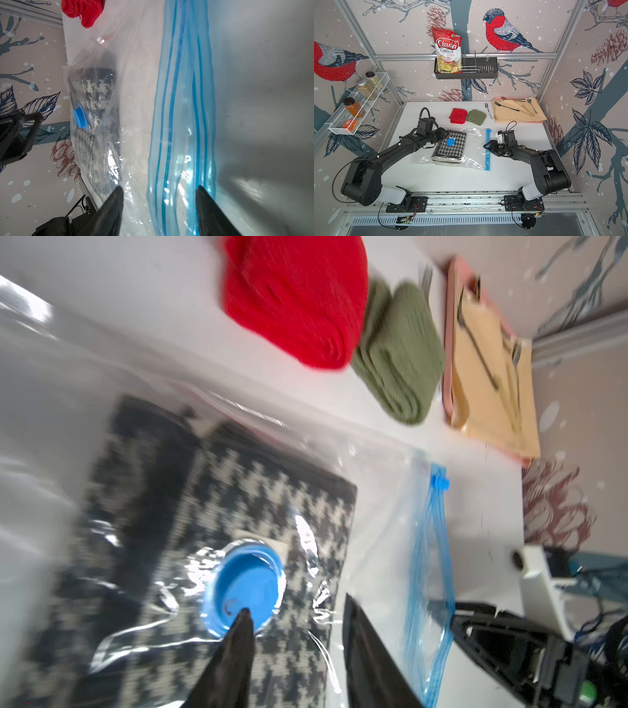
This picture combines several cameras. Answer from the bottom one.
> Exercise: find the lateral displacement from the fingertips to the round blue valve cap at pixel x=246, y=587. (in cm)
3.2 left
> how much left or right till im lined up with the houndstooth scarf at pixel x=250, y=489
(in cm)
3.0 left
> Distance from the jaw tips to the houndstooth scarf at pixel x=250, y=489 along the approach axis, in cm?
7.8
